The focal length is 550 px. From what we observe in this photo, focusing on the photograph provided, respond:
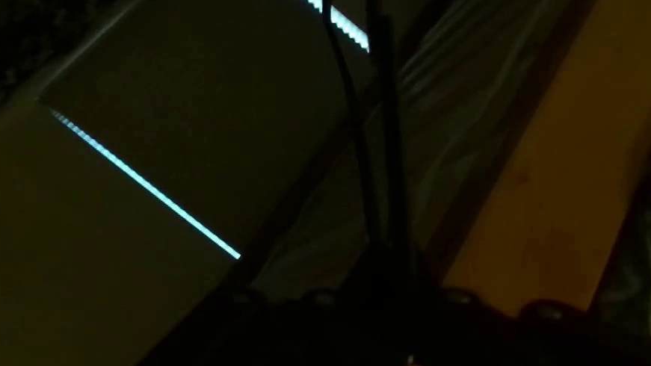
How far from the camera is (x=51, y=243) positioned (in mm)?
1146

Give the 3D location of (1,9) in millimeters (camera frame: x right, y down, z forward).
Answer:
(-541, -290, 889)

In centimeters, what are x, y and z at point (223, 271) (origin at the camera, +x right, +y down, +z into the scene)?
(-24.0, 20.8, 126.4)

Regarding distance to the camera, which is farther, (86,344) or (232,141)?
(232,141)

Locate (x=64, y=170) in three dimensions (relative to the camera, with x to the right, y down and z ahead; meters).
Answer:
(-0.590, -0.028, 1.199)

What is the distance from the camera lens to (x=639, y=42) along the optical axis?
0.423m

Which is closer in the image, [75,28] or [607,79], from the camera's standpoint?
[607,79]

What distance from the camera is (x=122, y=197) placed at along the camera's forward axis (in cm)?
123.1

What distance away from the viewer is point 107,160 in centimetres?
124.0

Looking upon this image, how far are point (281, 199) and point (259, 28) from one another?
1.526 feet

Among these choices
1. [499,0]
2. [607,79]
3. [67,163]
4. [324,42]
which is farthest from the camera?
[324,42]

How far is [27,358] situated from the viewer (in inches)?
42.07

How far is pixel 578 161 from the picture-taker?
14.69 inches

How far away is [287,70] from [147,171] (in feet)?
1.491

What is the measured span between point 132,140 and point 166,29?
31.0cm

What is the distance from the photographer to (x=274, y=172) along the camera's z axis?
1.371 metres

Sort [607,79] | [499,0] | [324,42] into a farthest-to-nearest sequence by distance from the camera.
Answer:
[324,42]
[499,0]
[607,79]

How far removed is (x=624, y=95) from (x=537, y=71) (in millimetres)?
59

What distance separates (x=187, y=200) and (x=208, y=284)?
0.675 ft

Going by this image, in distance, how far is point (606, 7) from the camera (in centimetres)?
42.0

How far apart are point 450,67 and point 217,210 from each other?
2.118 feet

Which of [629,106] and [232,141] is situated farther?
[232,141]

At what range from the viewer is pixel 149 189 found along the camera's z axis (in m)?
1.255
